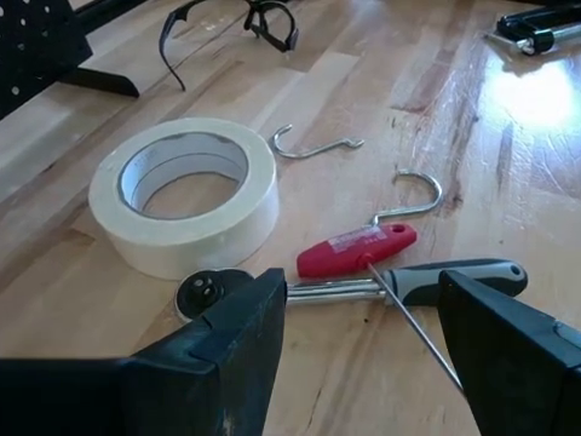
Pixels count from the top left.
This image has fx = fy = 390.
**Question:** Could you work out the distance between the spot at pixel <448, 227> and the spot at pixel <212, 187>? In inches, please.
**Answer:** 6.7 inches.

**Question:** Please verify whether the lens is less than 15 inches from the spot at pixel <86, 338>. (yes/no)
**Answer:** Yes.

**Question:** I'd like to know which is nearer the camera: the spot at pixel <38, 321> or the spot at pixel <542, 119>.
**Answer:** The spot at pixel <38, 321>.

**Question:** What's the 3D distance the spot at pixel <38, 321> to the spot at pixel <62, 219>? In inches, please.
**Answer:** 3.1 inches.

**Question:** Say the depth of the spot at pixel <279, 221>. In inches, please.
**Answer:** 10.7 inches.

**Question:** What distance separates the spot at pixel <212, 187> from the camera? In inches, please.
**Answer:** 11.6 inches.

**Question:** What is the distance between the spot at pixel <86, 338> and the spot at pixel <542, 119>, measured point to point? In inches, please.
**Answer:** 15.3 inches.

